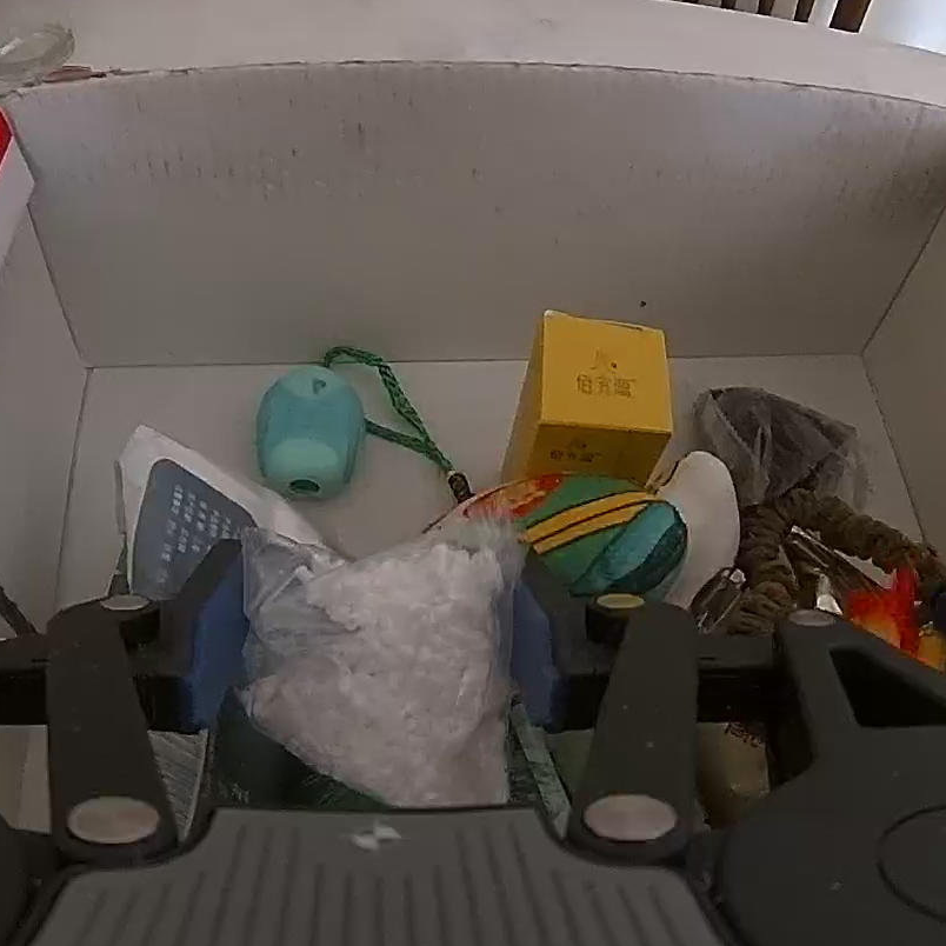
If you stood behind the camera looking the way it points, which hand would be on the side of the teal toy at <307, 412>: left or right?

Left

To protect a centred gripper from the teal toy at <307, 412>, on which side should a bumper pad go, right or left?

Left

